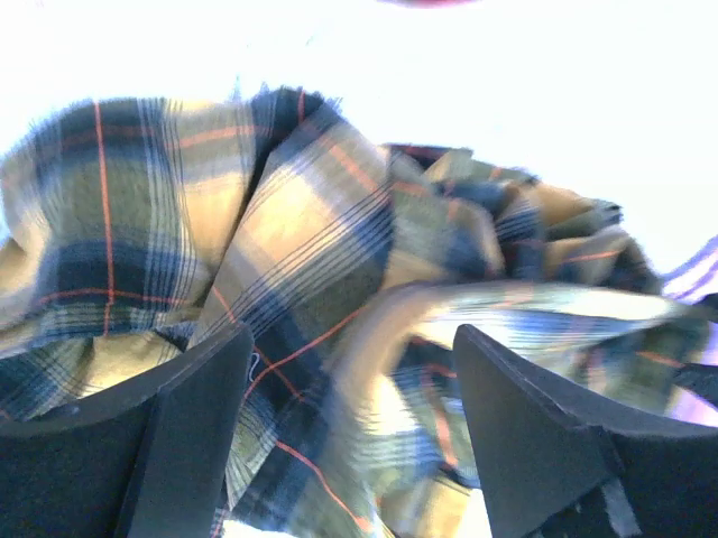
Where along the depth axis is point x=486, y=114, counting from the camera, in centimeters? 37.7 cm
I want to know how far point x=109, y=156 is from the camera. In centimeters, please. 22.6 cm
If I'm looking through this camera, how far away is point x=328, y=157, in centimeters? 24.2 cm
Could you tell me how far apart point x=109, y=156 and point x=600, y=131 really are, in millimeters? 424 mm
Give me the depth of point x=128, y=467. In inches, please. 2.8 in
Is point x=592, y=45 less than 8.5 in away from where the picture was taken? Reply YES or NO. NO
